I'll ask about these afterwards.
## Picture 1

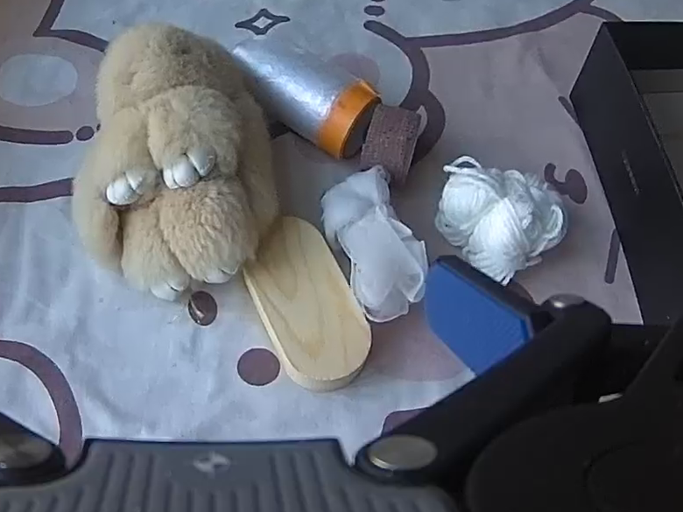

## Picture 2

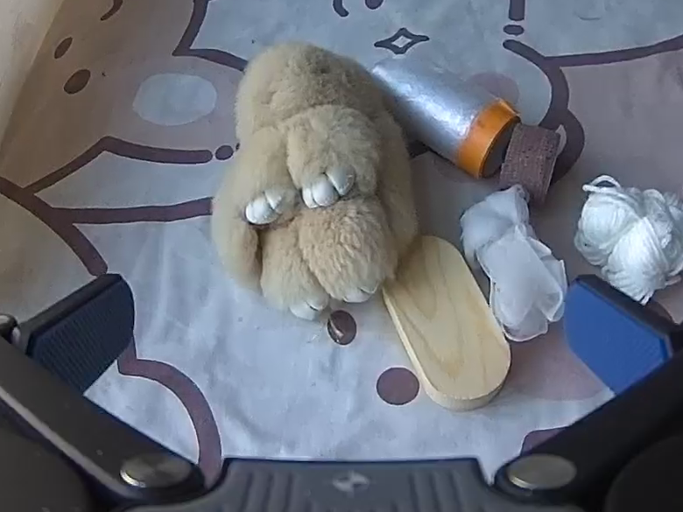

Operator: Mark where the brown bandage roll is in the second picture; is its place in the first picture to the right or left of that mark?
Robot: left
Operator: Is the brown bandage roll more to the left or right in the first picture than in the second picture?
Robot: left
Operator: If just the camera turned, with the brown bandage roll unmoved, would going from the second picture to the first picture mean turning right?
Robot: yes
